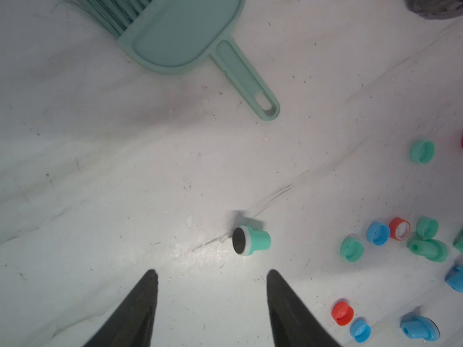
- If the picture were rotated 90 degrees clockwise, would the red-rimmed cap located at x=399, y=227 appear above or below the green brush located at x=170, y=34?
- Below
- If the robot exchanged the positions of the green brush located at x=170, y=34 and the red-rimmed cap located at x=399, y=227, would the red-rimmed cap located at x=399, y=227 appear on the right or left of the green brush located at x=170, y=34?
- Left
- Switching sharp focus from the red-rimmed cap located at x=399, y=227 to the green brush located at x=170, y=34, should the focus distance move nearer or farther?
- Nearer
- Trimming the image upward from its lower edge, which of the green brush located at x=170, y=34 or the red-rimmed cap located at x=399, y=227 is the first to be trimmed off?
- The red-rimmed cap
